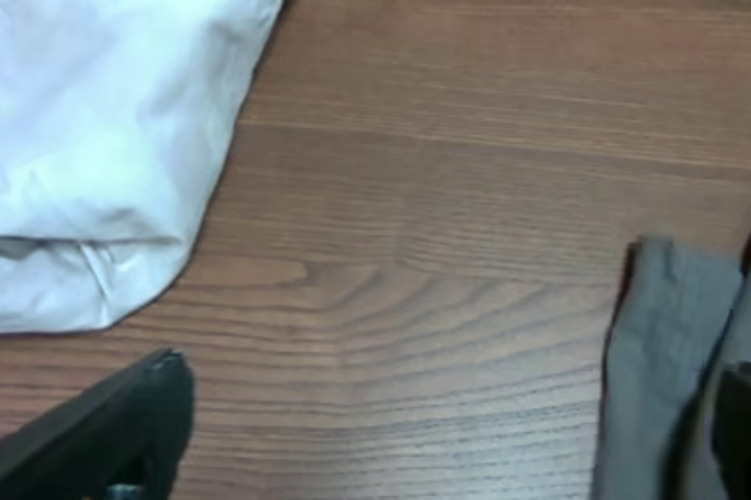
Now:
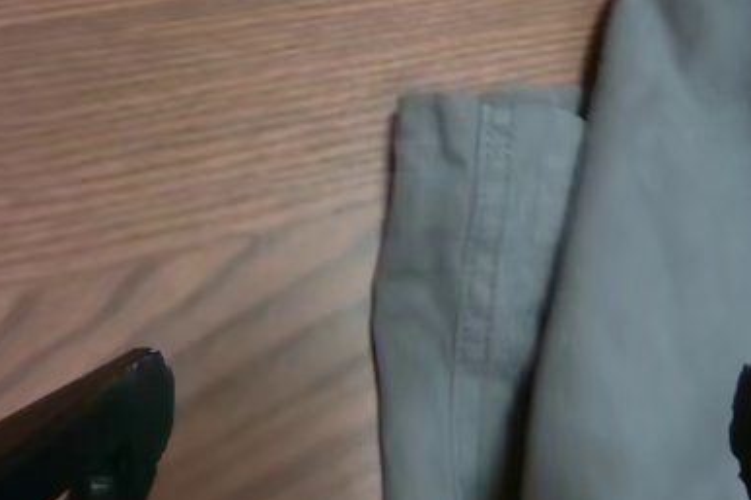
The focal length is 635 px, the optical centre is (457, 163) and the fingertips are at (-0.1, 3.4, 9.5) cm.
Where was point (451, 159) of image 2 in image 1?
[669, 277]
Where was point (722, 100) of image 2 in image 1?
out of view
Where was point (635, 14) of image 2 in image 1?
out of view
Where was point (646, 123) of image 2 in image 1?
out of view
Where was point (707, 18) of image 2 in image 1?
out of view
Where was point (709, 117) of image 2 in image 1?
out of view
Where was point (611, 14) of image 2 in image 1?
out of view
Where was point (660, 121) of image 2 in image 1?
out of view
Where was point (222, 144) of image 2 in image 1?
[538, 232]
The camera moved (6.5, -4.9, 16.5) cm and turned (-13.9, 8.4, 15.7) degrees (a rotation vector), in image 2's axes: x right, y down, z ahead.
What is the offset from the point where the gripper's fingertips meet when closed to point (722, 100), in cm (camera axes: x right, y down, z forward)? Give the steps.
Match in image 1: out of view, so can't triangulate
Depth ≈ 22.3 cm
Right of the camera = (x − centre x) × depth ÷ focal length = (722 − 457) × 22.3 ÷ 635 = 9.3 cm
Down from the camera = (y − centre y) × depth ÷ focal length = (100 − 163) × 22.3 ÷ 635 = -2.2 cm
From the fingertips = (right, down, depth) − fingertips = (9.3, -2.2, 22.3) − (-0.1, 3.4, 9.5) = (9.4, -5.6, 12.8) cm
Between the fingers? no
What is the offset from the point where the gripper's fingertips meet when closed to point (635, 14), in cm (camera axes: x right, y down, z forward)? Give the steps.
Match in image 1: out of view, so can't triangulate
Depth ≈ 22.9 cm
Right of the camera = (x − centre x) × depth ÷ focal length = (635 − 457) × 22.9 ÷ 635 = 6.4 cm
Down from the camera = (y − centre y) × depth ÷ focal length = (14 − 163) × 22.9 ÷ 635 = -5.4 cm
From the fingertips = (right, down, depth) − fingertips = (6.4, -5.4, 22.9) − (-0.1, 3.4, 9.5) = (6.5, -8.8, 13.4) cm
Between the fingers? no
